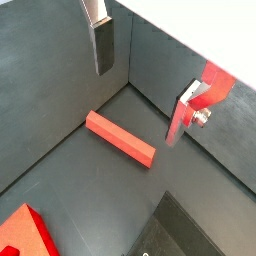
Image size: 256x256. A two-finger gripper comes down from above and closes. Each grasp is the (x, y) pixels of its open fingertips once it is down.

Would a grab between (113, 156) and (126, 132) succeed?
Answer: Yes

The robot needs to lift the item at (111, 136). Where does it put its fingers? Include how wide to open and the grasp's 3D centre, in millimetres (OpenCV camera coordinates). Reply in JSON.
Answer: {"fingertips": [[111, 161], [133, 130]], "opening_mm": 70, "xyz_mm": [-4, 25, 322]}

